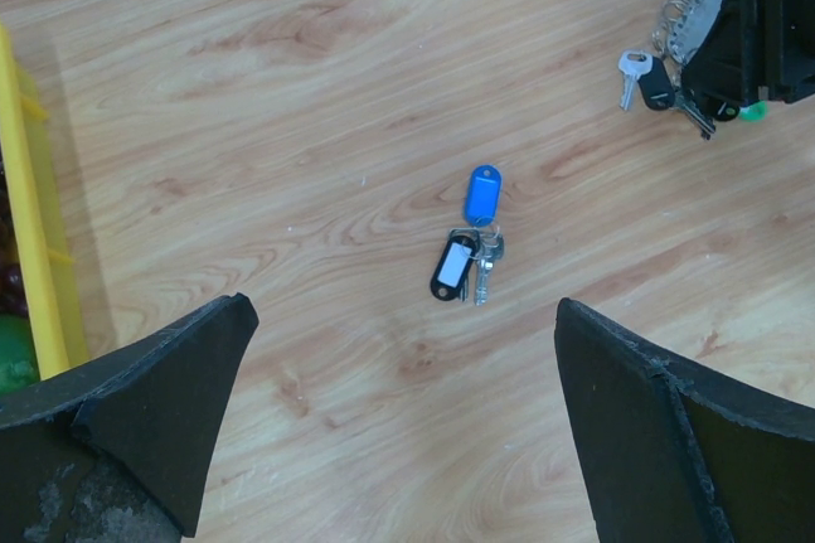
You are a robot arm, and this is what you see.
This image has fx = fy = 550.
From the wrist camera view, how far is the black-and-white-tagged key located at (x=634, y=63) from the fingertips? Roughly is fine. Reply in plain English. Straight-line range from the fingertips to the black-and-white-tagged key located at (x=634, y=63): 37 centimetres.
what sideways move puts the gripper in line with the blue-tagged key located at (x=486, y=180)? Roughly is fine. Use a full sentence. Relative to the jaws, the side-to-side position of the blue-tagged key located at (x=486, y=180) is 6 centimetres to the right.
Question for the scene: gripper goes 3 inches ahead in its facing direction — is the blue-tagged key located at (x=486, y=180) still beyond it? Yes
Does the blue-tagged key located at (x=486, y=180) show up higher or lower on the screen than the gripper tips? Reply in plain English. The blue-tagged key located at (x=486, y=180) is higher in the camera image.
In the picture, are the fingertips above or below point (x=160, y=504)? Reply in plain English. In the picture, the fingertips are above point (x=160, y=504).
